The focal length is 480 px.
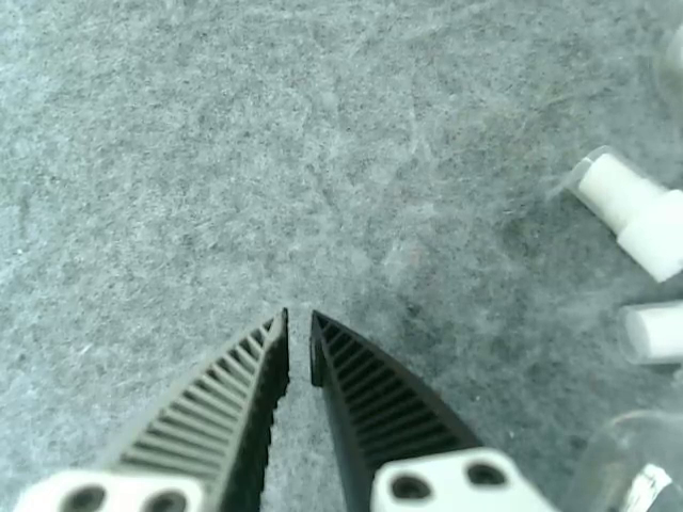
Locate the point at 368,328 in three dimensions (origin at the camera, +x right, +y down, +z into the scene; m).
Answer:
(0.008, 0.021, 0.145)

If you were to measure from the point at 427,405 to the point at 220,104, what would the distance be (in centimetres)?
13.0

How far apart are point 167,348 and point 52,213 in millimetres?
66

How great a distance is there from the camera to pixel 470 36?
0.164 meters

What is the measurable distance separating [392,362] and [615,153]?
3.95 inches

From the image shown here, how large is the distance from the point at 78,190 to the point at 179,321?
0.205 feet

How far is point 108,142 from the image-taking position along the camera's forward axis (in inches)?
6.83

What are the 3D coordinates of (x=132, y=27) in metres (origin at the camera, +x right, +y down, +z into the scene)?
(-0.079, -0.088, 0.184)

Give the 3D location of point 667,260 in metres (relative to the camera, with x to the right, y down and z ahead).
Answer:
(0.086, 0.000, 0.128)

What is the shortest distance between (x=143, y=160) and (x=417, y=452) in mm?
139

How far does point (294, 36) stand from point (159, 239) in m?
0.086

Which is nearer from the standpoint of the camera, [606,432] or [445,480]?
[445,480]

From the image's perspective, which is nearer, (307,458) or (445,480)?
(445,480)

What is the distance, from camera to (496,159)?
0.502 feet

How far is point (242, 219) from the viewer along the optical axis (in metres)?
0.160

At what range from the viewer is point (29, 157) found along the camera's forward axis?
0.176 meters

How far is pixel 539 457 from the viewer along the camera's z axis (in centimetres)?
13.2

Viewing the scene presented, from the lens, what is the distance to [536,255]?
0.144 m

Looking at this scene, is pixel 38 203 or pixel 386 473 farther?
pixel 38 203

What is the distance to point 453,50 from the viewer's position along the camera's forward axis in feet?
0.537

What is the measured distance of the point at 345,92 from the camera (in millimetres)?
166
